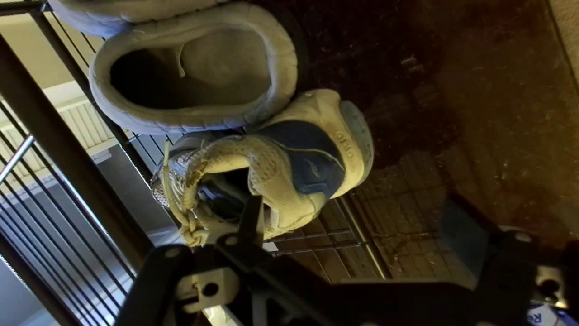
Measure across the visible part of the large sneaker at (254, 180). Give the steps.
Actual span: about 15.8 cm
Edge pixels: (175, 214), (369, 131)
Apparent span = sqrt((369 - 175)^2 + (214 - 131)^2) = 211 px
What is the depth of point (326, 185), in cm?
21.3
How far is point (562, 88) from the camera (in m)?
0.299
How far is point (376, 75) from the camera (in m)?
0.378
